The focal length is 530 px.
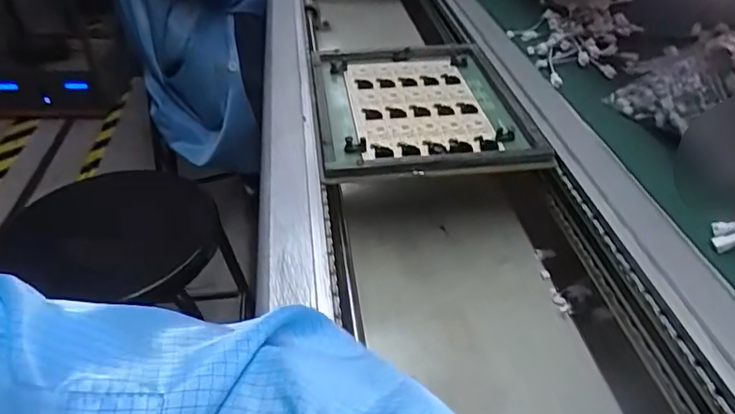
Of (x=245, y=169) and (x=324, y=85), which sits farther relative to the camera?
(x=245, y=169)

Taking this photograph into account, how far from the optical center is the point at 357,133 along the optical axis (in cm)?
51.5

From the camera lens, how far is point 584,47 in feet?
2.090

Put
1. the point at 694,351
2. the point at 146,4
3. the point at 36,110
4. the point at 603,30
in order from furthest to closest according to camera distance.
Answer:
the point at 36,110 → the point at 146,4 → the point at 603,30 → the point at 694,351

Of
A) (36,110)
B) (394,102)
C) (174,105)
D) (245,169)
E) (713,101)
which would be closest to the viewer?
(713,101)

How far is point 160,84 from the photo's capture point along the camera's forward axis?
117.3 cm

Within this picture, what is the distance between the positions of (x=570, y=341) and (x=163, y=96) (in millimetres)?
1040

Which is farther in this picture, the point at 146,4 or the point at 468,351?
the point at 146,4

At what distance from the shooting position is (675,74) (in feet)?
1.599

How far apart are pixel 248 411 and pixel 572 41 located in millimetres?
603

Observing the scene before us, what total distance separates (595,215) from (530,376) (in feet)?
0.492

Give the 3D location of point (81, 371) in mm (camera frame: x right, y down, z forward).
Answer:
(-101, 58, 188)

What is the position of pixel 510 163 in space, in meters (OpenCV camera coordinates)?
(0.126, -0.038, 0.468)

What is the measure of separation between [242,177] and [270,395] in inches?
49.81

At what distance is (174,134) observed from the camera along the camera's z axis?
4.183ft

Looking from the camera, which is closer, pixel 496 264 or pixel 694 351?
pixel 694 351

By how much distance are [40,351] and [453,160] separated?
34.8 cm

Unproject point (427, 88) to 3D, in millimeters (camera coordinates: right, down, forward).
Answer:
(66, -130, 583)

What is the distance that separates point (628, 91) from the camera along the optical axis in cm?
53.5

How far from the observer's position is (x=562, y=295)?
48.0 cm

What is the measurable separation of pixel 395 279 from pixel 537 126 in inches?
7.95

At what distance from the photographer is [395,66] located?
623 mm

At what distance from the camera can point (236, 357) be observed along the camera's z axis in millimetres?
211
